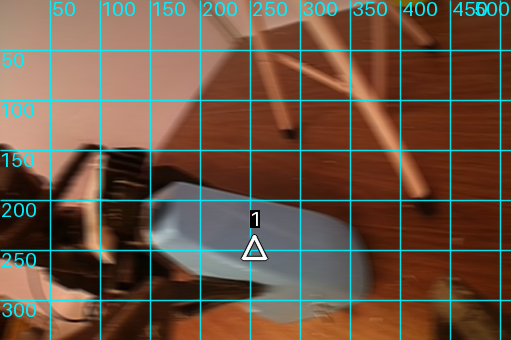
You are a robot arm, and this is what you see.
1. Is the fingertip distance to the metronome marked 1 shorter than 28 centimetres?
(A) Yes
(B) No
A
